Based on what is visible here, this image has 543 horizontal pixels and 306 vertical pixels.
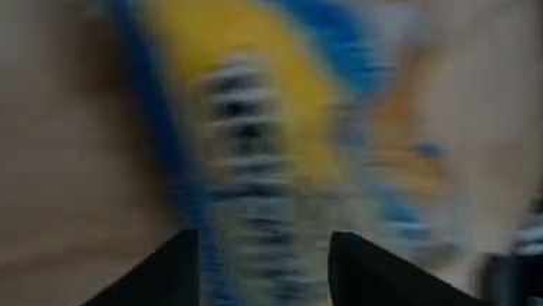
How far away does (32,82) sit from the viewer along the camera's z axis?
3.79 inches

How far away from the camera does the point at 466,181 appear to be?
0.905 ft

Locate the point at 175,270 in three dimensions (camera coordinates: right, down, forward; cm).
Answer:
(-1.7, 2.0, 7.9)

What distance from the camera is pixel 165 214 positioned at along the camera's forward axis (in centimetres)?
12.4

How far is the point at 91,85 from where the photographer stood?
107mm

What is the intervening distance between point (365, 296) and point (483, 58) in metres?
0.244

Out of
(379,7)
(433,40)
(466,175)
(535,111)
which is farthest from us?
(535,111)

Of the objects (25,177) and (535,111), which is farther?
(535,111)

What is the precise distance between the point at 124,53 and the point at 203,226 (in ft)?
0.166

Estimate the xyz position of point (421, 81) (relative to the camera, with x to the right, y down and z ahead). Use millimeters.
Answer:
(70, -34, 230)

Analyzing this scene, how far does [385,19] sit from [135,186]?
136 millimetres

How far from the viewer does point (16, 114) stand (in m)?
0.094

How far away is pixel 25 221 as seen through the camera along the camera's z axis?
9.6 cm

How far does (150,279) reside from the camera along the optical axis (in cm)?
7.4

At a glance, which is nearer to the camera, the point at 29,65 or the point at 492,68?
the point at 29,65

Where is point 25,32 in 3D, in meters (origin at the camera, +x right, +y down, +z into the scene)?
(-0.052, -0.026, 0.095)

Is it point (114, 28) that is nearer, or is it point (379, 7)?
point (114, 28)

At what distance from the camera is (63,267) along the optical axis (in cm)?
10.2

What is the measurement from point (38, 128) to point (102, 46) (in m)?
0.025

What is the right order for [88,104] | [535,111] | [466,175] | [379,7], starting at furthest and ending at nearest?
[535,111]
[466,175]
[379,7]
[88,104]

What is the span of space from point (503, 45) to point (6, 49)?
0.303m

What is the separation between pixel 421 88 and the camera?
230 millimetres

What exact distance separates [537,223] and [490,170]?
87mm
